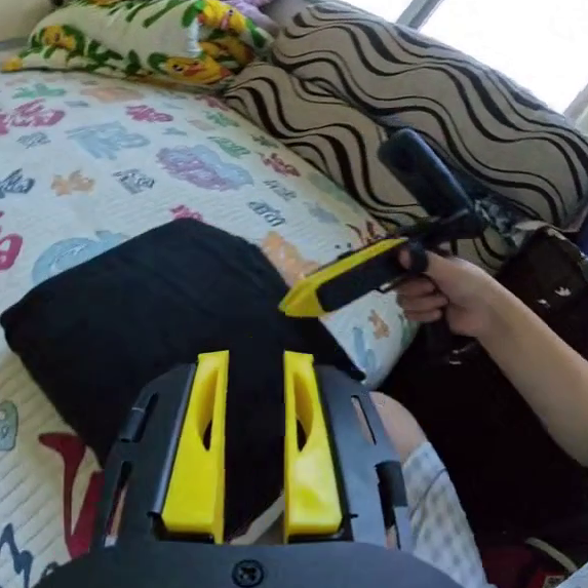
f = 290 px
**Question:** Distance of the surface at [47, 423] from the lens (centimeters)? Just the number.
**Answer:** 18.0

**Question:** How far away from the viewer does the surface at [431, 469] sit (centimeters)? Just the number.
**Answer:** 27.9

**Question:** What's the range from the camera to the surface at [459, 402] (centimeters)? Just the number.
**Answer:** 50.6

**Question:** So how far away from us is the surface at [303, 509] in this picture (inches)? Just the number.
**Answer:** 2.2

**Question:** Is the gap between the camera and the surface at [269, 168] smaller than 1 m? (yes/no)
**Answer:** yes

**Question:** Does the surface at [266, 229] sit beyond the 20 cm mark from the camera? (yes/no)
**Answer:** yes

